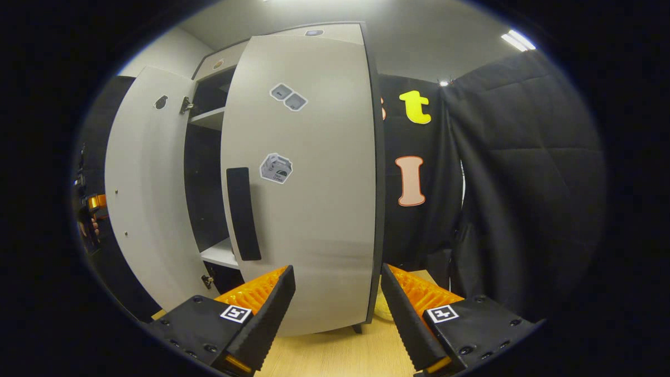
<question>The black handle @ (242, 213) — depth (centimeters)? Use a full sentence.</question>
<answer>Looking through the camera, the black handle @ (242, 213) is about 23.5 centimetres away.</answer>
<question>The shoe cabinet @ (205, 118) farther than the spot at (280, 211) by (centimeters)? Use a full sentence.</question>
<answer>Relative to the spot at (280, 211), the shoe cabinet @ (205, 118) is further back by 8.9 centimetres.</answer>
<question>depth of the spot at (220, 118)
I need it in centimeters. Use a full sentence.</question>
<answer>Looking through the camera, the spot at (220, 118) is about 39.5 centimetres away.</answer>
<question>From this vantage point, how far off is the spot at (295, 316) (centimeters)? Use a full sentence.</question>
<answer>The depth at the spot at (295, 316) is 29.7 centimetres.</answer>
<question>Is the spot at (393, 124) less than 70 centimetres away from where the picture was taken? Yes or no?</question>
<answer>No</answer>
<question>Give the depth of the spot at (403, 209) relative to the camera. I need it in centimeters. Use a full sentence.</question>
<answer>Measured from the camera, the spot at (403, 209) is 95.3 centimetres away.</answer>
